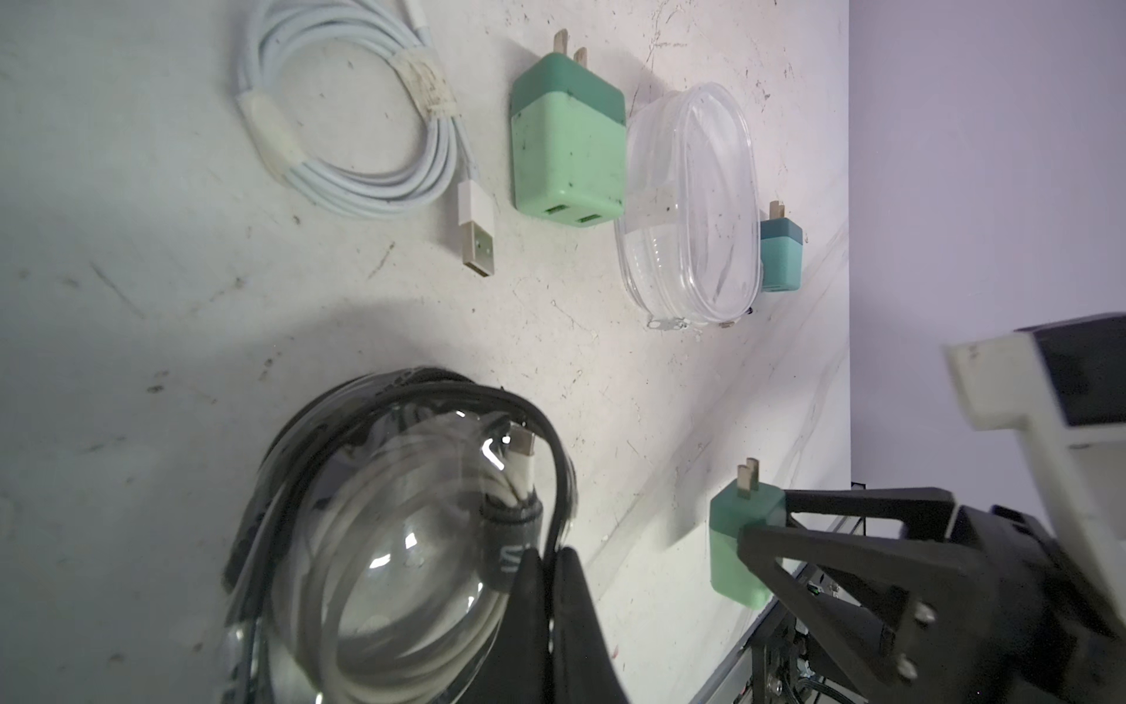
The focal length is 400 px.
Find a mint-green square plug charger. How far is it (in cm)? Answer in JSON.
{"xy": [569, 108], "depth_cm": 13.4}
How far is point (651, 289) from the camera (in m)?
0.189
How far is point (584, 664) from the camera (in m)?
0.062
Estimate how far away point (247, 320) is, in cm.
9.6
